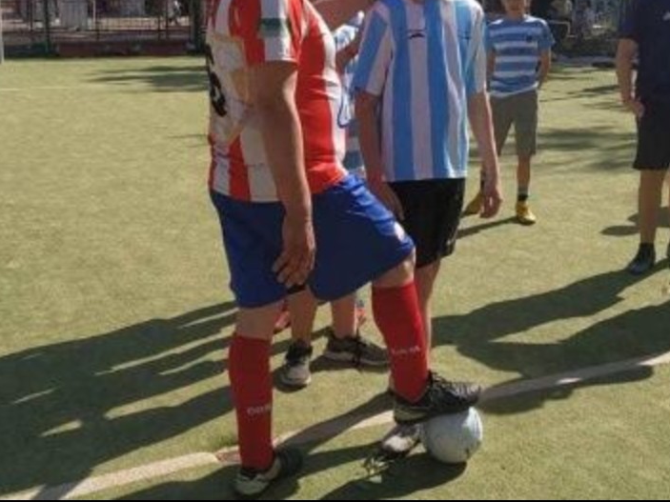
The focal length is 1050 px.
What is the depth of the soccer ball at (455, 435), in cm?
353.3
